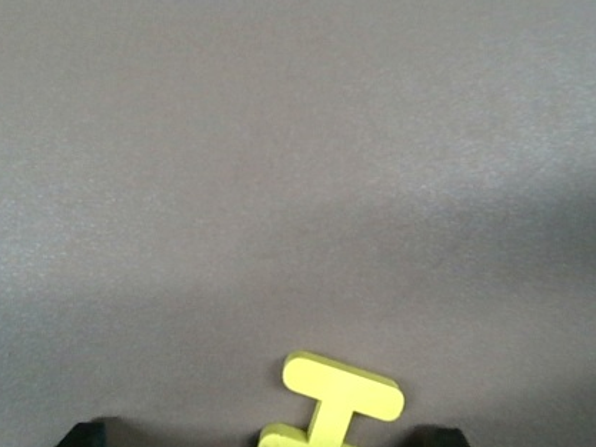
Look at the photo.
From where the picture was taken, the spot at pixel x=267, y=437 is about 5.4 inches away.
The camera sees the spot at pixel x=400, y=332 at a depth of 5.7 inches.
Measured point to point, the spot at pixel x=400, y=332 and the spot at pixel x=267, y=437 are 1.7 inches apart.
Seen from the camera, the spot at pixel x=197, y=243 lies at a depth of 5.7 inches.
